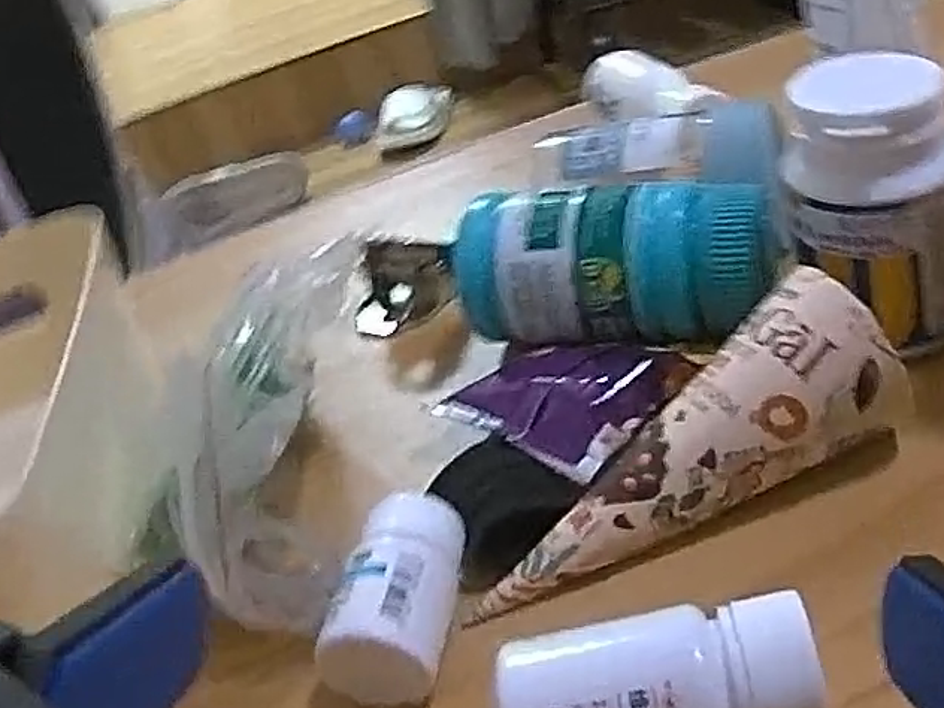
For moving the patterned paper cone to the smaller white bottle, state the direction in the image: up or down.
Down.

To get the patterned paper cone over to the smaller white bottle, would it have to go right or left in the image?
Left.

Assess: is the smaller white bottle too wide for a finger spread of 60 mm? Write 1 for yes and 0 for no.
0

